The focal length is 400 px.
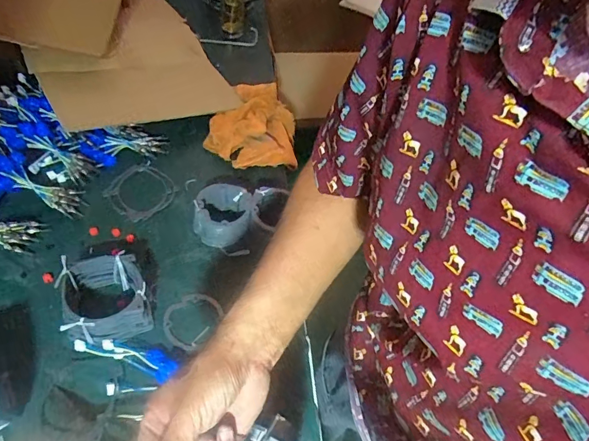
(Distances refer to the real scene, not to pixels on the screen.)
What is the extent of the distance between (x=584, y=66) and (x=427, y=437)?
0.861ft

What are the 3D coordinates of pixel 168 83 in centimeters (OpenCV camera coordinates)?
(-34.3, -37.4, 106.7)

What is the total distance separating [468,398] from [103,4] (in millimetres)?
1370

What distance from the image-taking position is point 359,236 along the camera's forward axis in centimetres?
42.3

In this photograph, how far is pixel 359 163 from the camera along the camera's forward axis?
371 mm

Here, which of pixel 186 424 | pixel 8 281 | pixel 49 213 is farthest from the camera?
pixel 49 213

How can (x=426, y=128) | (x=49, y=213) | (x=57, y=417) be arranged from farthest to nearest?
(x=49, y=213) → (x=57, y=417) → (x=426, y=128)

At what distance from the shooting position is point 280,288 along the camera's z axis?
1.212 feet

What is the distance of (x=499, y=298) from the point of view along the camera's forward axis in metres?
0.201

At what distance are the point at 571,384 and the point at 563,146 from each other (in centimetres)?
10.5

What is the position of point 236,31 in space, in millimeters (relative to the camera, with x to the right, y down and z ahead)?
(-185, -601, 1256)

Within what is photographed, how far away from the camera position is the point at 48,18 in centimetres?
114.0

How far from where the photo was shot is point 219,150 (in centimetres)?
89.8

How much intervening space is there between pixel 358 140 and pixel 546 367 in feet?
0.735

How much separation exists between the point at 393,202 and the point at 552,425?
0.481 ft

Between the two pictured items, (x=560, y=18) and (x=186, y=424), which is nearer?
(x=560, y=18)

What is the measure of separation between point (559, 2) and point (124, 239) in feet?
2.336

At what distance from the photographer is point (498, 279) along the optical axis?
0.200m

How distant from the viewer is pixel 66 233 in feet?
2.312

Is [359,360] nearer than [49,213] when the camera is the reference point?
Yes

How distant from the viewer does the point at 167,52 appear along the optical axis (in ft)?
3.305

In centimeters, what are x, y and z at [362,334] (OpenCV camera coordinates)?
(7.1, 12.0, 42.1)

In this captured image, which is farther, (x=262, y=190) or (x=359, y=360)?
(x=262, y=190)
